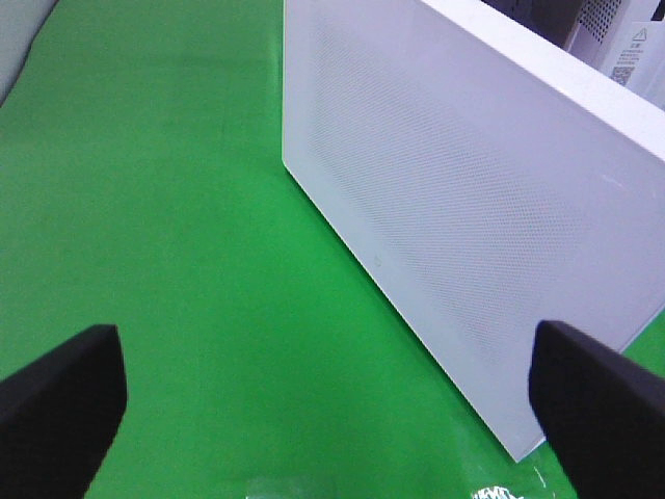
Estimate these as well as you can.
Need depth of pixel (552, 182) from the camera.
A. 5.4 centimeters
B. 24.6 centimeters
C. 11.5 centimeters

B

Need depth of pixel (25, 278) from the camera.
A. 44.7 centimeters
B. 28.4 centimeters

A

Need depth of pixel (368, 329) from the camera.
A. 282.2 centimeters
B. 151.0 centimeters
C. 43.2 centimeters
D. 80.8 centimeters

C

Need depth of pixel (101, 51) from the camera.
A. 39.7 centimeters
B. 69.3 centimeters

B

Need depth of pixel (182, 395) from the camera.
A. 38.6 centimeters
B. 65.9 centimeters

A

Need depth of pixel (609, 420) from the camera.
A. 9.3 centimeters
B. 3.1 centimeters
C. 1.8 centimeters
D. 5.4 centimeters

A

